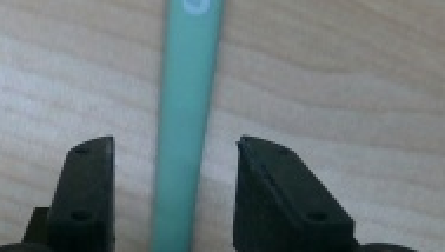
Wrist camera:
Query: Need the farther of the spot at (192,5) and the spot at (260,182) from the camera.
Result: spot at (192,5)
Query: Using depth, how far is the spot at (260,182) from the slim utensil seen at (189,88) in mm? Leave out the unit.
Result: 51
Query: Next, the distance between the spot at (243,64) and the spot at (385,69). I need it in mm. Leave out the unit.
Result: 39
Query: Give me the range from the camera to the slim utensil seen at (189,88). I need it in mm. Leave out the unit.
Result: 134
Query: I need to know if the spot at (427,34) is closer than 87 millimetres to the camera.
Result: Nope.
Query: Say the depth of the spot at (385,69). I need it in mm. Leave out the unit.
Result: 149
